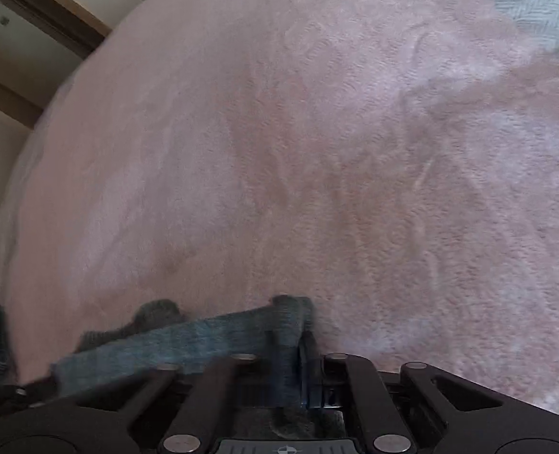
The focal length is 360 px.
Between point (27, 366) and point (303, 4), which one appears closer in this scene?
point (303, 4)

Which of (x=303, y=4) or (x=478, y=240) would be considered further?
(x=303, y=4)

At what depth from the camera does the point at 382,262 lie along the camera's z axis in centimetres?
17.2

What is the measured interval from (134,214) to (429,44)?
0.992ft

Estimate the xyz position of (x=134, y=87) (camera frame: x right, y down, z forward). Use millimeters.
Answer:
(-227, -223, 502)

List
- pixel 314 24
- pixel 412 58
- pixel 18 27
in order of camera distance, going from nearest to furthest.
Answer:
pixel 412 58 < pixel 314 24 < pixel 18 27

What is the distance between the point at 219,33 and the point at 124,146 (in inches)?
7.34

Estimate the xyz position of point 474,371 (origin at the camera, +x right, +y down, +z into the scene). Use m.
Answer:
(0.080, 0.058, 0.122)

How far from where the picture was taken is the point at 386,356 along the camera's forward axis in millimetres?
148

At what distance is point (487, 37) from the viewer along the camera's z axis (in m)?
0.191

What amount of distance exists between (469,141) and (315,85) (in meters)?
0.131

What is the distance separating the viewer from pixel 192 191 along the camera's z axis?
0.295 metres

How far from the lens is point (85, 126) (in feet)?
1.942

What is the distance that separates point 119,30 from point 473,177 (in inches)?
40.75

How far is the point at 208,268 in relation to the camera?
24.3 centimetres

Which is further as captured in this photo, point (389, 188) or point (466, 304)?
point (389, 188)

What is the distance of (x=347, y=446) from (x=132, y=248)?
304mm

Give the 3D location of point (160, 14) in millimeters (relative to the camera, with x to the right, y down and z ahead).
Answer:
(-251, -454, 637)

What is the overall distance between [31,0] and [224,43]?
10.036 feet

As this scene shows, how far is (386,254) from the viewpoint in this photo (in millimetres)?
173

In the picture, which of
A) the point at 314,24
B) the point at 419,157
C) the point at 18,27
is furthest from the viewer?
the point at 18,27

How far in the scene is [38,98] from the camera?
2613mm

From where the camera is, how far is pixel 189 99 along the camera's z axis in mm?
368
